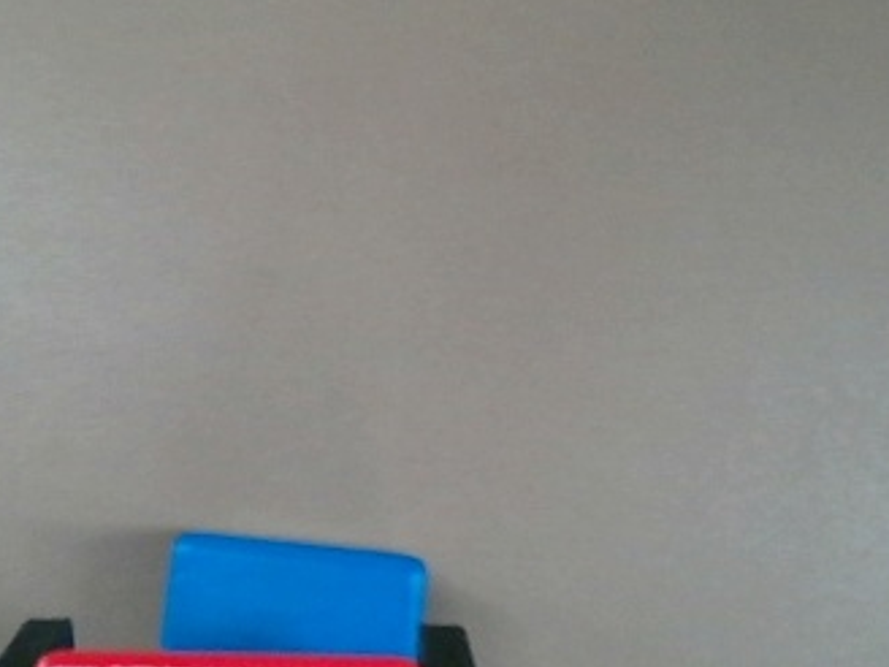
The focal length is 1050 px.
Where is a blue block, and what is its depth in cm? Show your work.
Location: (242, 595)
Edge pixels: (167, 591), (424, 600)
Size in the image = sqrt((424 - 167)^2 + (600 - 591)^2) = 257 px
Real size: about 4.9 cm
Distance = focal length * real size / size in the image = 1050 * 4.9 / 257 = 20.0 cm
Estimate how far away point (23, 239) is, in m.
0.258
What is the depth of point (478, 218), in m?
0.264
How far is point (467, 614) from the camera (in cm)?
24.6
